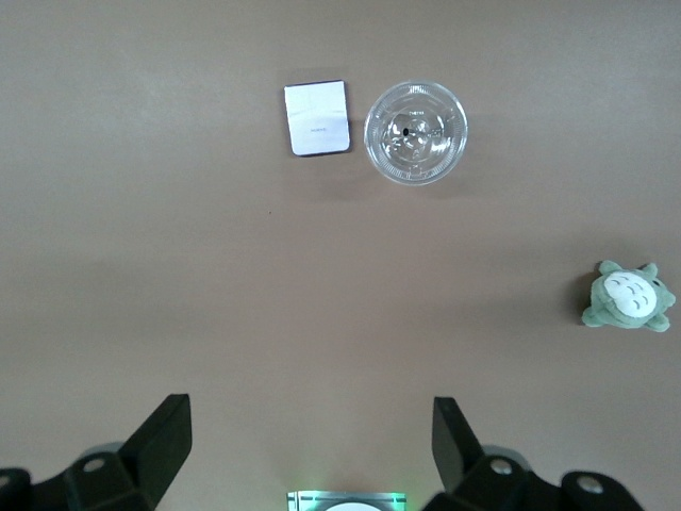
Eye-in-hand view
How much is the width of the phone at column 317, row 117?
A. 0.04 metres
B. 0.01 metres
C. 0.08 metres
D. 0.02 metres
C

Say the depth of the grey-green plush at column 628, row 298.
A. 0.35 metres
B. 0.51 metres
C. 0.72 metres
B

